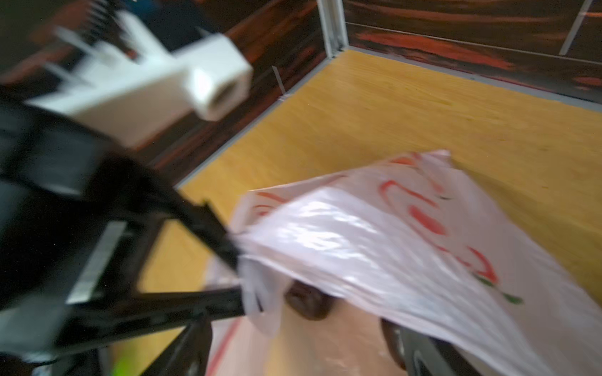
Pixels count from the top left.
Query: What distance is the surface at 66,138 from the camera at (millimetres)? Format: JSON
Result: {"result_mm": 69}
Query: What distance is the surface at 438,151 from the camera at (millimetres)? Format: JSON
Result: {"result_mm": 359}
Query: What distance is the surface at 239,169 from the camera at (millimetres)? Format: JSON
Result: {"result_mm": 482}
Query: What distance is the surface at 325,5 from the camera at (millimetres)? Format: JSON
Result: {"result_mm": 577}
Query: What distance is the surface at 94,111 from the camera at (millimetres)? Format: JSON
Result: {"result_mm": 94}
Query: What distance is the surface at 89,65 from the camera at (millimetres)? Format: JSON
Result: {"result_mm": 105}
